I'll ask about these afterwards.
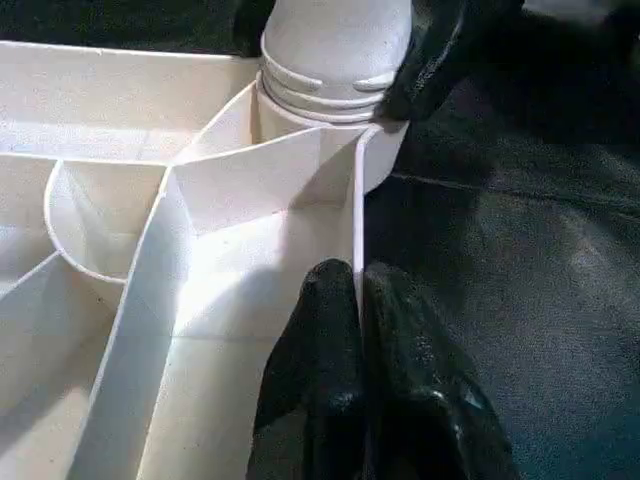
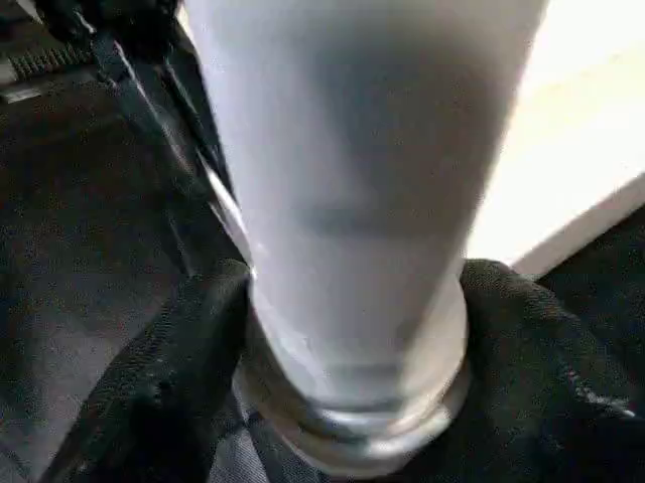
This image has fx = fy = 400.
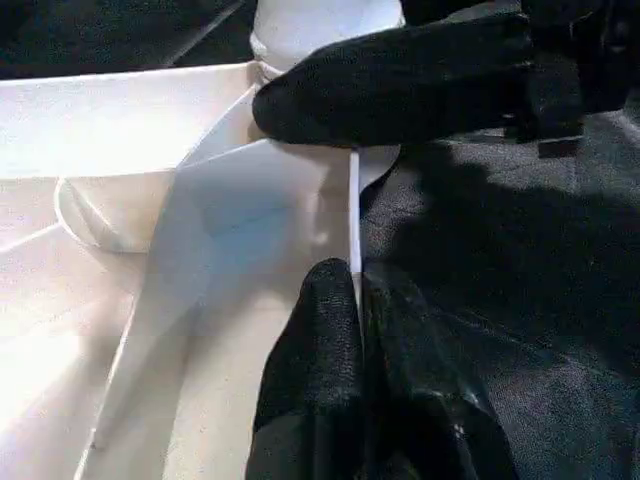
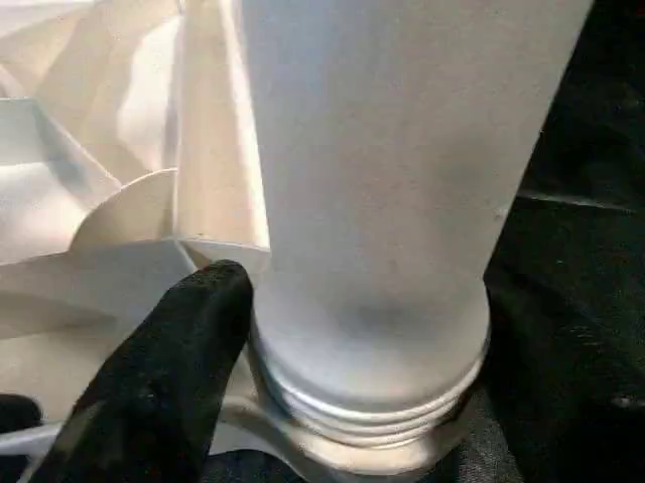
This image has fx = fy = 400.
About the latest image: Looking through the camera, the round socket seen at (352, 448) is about 3.0 inches away.
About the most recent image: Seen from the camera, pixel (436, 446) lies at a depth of 3.1 inches.
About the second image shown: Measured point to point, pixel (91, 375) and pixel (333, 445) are 3.4 inches apart.
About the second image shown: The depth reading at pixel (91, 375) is 4.9 inches.
